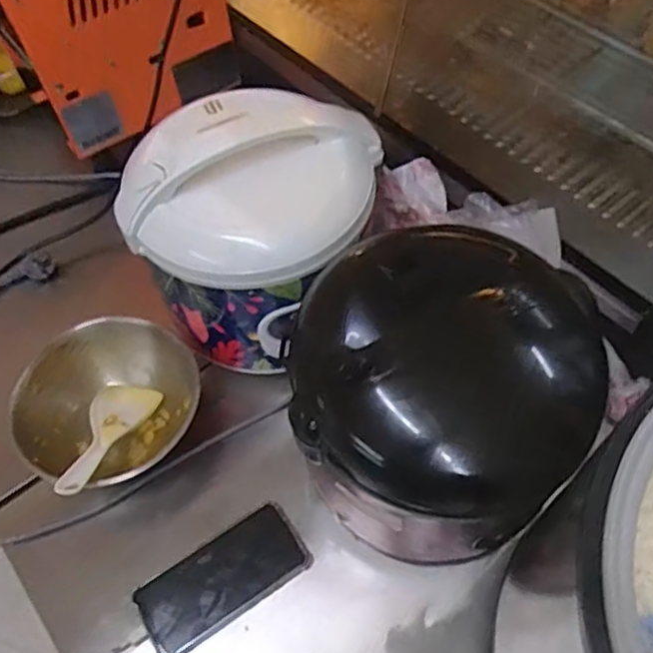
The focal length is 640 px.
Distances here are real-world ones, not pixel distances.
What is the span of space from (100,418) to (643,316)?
0.587 meters

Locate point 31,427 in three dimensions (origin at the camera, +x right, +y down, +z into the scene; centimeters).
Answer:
(-32.3, 11.1, 71.5)

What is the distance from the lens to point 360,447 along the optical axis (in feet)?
1.755

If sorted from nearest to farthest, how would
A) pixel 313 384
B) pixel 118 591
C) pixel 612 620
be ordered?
1. pixel 612 620
2. pixel 313 384
3. pixel 118 591

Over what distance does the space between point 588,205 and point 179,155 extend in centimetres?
45.3

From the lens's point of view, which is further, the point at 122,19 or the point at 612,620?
the point at 122,19

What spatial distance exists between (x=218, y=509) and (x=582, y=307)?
17.65 inches

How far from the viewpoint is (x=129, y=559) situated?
0.715m

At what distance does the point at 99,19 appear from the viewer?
0.791 meters

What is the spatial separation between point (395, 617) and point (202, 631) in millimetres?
190

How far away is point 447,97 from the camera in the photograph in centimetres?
83.1

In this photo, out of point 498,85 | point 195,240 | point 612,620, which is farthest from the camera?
point 498,85

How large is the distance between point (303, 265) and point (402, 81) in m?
0.353

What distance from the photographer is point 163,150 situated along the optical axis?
2.043 ft

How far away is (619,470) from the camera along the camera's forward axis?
0.368 metres

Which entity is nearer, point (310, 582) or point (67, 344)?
point (310, 582)

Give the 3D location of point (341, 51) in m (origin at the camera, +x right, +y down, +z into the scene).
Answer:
(0.021, -0.373, 0.883)

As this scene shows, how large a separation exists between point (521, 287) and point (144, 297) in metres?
0.601

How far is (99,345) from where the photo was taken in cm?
75.2

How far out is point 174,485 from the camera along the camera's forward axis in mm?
744

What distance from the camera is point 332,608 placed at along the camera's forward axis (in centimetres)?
63.5

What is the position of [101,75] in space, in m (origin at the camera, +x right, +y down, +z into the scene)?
(-0.285, -0.318, 0.835)

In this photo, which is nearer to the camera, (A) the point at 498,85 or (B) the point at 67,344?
(B) the point at 67,344
